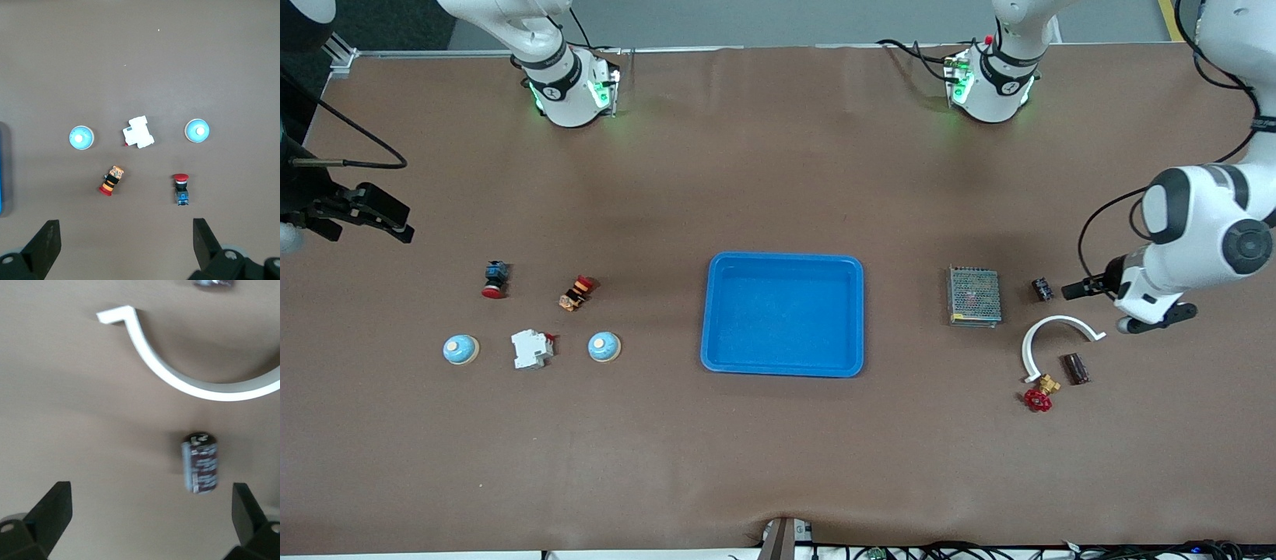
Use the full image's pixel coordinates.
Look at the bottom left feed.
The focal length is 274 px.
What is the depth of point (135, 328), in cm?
20.1
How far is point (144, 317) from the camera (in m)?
0.220
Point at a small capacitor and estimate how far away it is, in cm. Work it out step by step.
Location: (201, 463)
Opposite edges: (200, 432), (200, 493)
Apparent size = 493 − 432 = 61 px
Actual size ≈ 5.3 cm
Distance from the camera = focal length × actual size ÷ apparent size = 274 × 5.3 ÷ 61 = 23.8 cm
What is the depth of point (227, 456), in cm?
25.8
